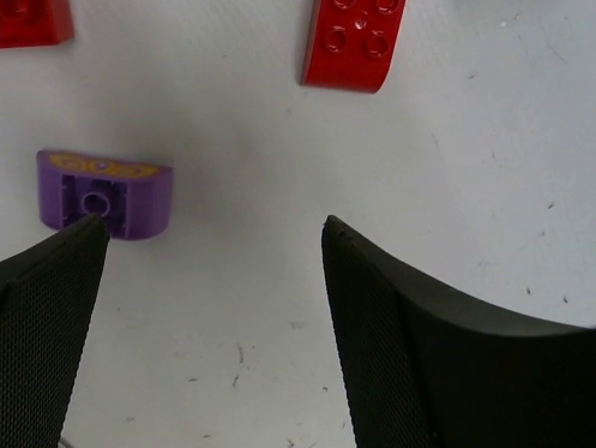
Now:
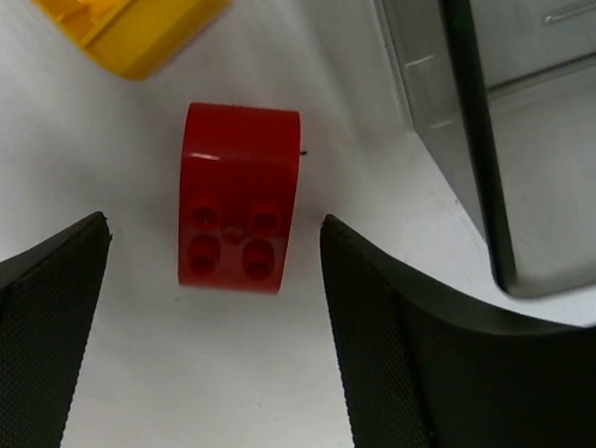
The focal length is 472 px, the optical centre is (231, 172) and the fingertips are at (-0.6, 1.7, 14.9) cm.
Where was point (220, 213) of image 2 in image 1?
[350, 8]
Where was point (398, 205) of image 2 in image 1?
[471, 22]
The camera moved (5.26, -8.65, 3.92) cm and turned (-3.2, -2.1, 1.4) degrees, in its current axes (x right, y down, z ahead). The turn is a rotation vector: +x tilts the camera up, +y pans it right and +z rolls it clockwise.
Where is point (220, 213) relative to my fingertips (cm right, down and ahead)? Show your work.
Match in image 1: (350, 8)
Lens distortion: small
With the camera's turn undone = (350, 8) rotated by (3.2, 2.1, -1.4) degrees = (367, -27)
Disparity in y = -27 - 213 = -240 px
Pixels from centre = -27 - 172 = -199 px
Depth = (focal length * move down - pixels from centre * move ahead) / disparity = (472 * (-8.65) - (-199) * 3.92) / (-240) = (-4082.8 - (-780.08)) / (-240) = -3302.72 / (-240) = 13.8 cm
Right of the camera = (x - centre x) * depth / focal length = (220 - 231) * 13.8 / 472 = -0.3 cm
Down from the camera = (y - centre y) * depth / focal length = (213 - 172) * 13.8 / 472 = 1.2 cm
Offset = (right, down, depth) - fingertips = (-0.3, 1.2, 13.8) - (-0.6, 1.7, 14.9) = (0.3, -0.5, -1.1) cm
Between the fingers? maybe
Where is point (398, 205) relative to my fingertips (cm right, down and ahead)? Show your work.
Match in image 1: (471, 22)
Lens distortion: small
With the camera's turn undone = (471, 22) rotated by (3.2, 2.1, -1.4) degrees = (494, -17)
Disparity in y = -17 - 205 = -222 px
Pixels from centre = -17 - 172 = -189 px
Depth = (focal length * move down - pixels from centre * move ahead) / disparity = (472 * (-8.65) - (-189) * 3.92) / (-222) = (-4082.8 - (-740.88)) / (-222) = -3341.92 / (-222) = 15.1 cm
Right of the camera = (x - centre x) * depth / focal length = (398 - 231) * 15.1 / 472 = 5.3 cm
Down from the camera = (y - centre y) * depth / focal length = (205 - 172) * 15.1 / 472 = 1.1 cm
Offset = (right, down, depth) - fingertips = (5.3, 1.1, 15.1) - (-0.6, 1.7, 14.9) = (5.9, -0.6, 0.2) cm
Between the fingers? no
